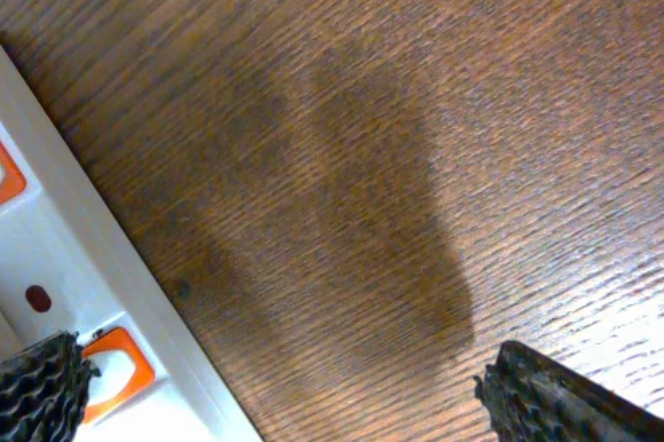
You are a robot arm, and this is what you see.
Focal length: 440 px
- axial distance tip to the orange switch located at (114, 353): 0.5 centimeters
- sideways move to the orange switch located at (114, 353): 4.1 centimeters left
